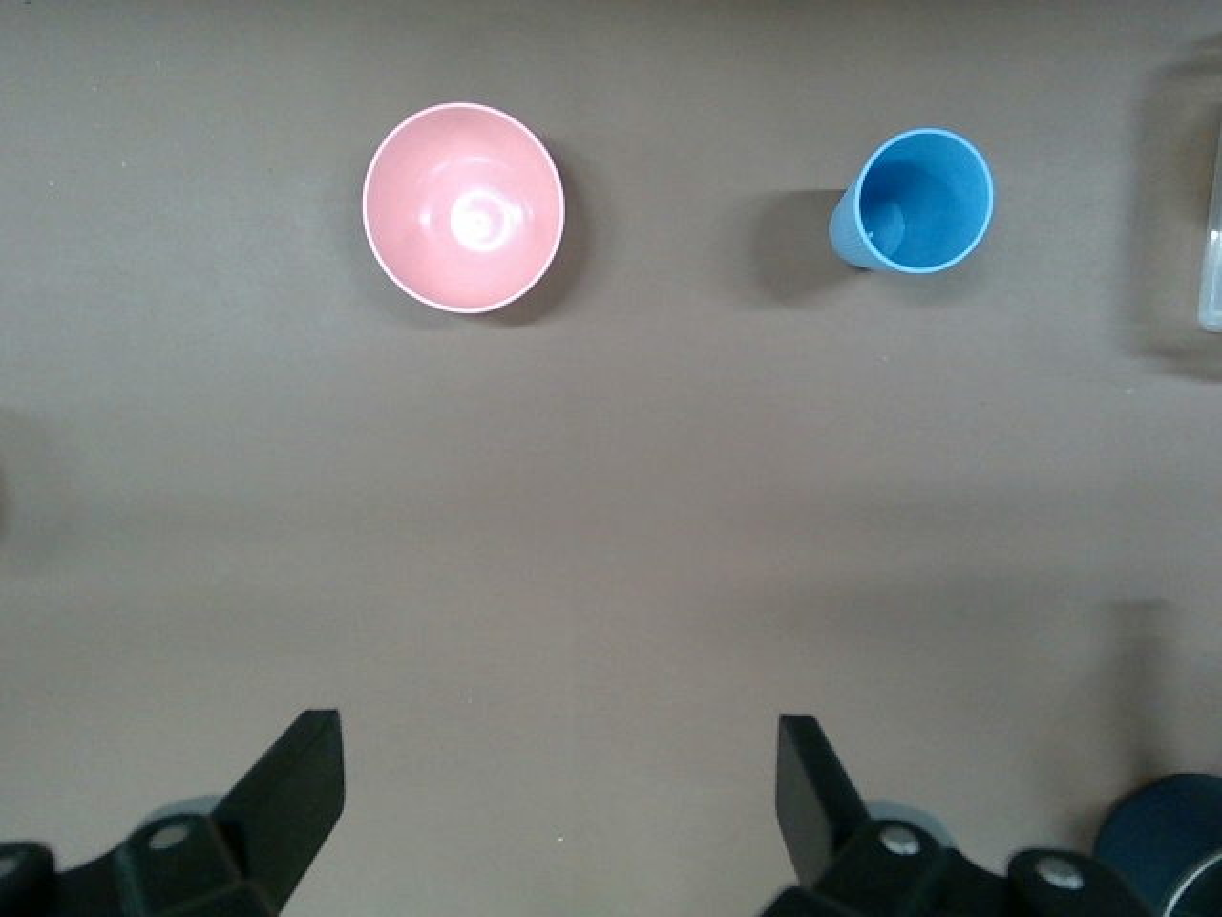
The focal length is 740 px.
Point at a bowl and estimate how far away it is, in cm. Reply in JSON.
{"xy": [464, 191], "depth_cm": 53.1}
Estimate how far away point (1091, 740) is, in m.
0.59
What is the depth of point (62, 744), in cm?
61.0
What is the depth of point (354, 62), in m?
0.53
